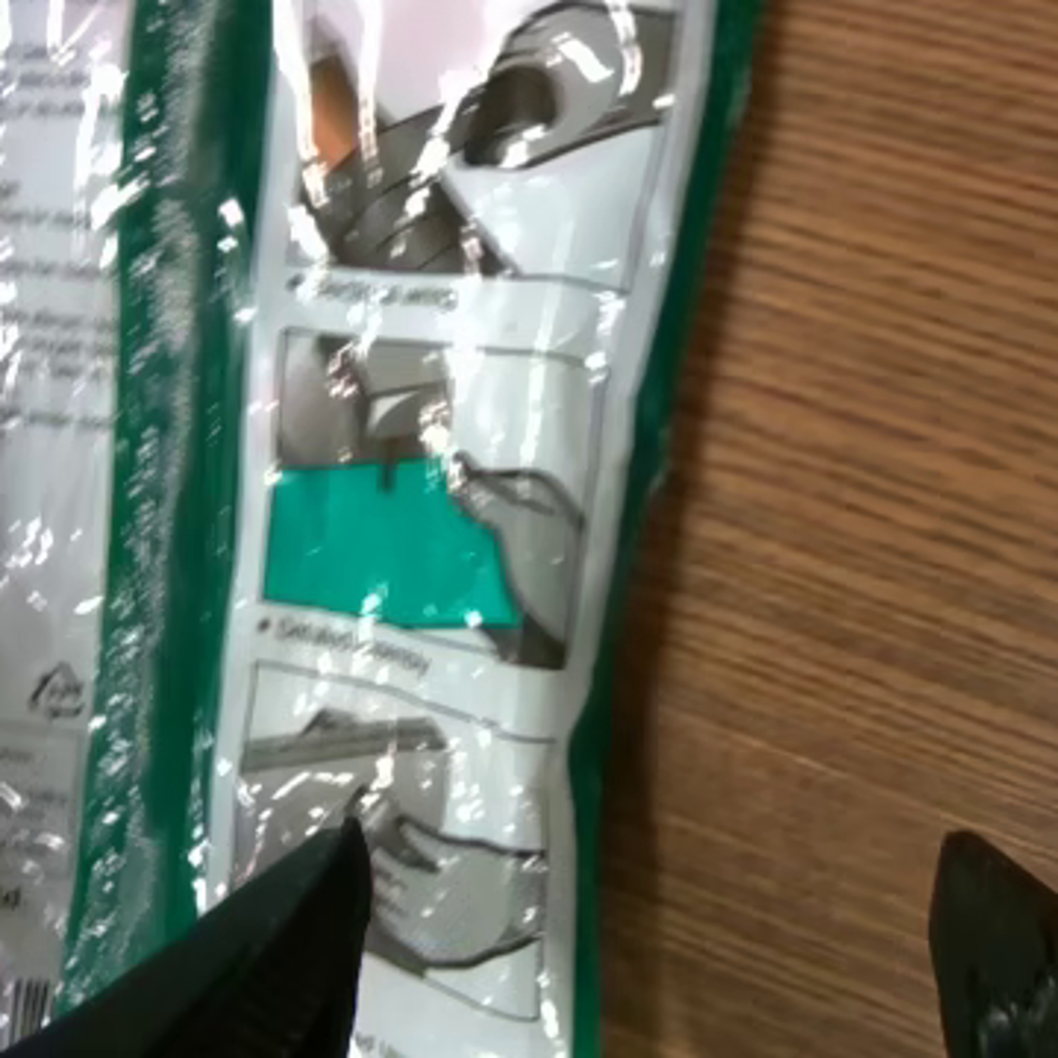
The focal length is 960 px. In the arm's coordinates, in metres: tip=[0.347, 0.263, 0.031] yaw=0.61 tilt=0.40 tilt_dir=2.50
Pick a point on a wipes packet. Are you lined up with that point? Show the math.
Wipes packet: pixel (257, 251)
Going straight down, the gripper lands at: (688, 756)
Error right in the picture: about -0.058 m
Error up in the picture: about 0.070 m
Picture right, in the arm's axes = (cos(yaw), sin(yaw)) = (cos(0.61), sin(0.61)) = (0.820, 0.573)
Picture up, in the arm's axes = (-sin(yaw), cos(yaw)) = (-0.573, 0.820)
Move = error right * picture right + error up * picture up = -0.058 * (0.820, 0.573) + 0.070 * (-0.573, 0.820) = (-0.088, 0.024) m
New position = tip + move = (0.347, 0.263) + (-0.088, 0.024) = (0.259, 0.287) m
Distance to move = sqrt((-0.088)^2 + 0.024^2) = 0.091 m
Lined up (within 0.02 m)? 0.091 >= 0.02, so no
